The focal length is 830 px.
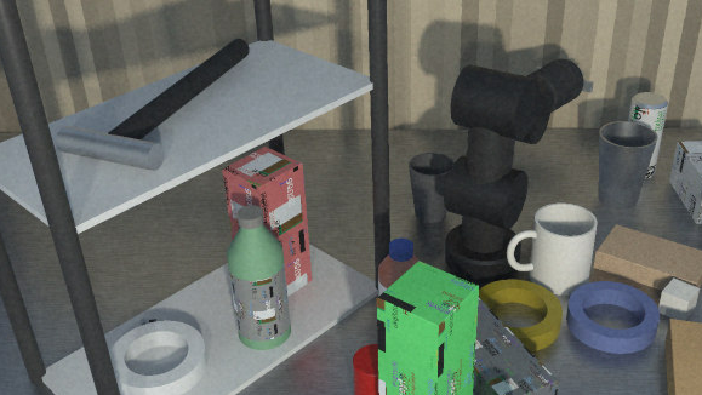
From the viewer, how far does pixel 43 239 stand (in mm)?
1259

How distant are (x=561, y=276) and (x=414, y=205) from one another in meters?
0.269

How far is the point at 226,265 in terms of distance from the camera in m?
1.172

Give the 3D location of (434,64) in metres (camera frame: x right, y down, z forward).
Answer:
(0.145, -0.230, 1.445)

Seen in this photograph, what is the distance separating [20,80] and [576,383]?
0.688m

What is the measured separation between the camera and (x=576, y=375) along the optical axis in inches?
38.65

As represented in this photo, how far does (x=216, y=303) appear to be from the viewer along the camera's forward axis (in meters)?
1.104

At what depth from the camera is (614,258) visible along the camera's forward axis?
112.3 cm

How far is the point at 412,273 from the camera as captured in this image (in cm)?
82.6

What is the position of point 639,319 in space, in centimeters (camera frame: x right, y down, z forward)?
(36.7, 15.5, 105.9)

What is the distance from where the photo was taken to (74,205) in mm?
757

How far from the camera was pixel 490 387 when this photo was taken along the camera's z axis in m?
0.878
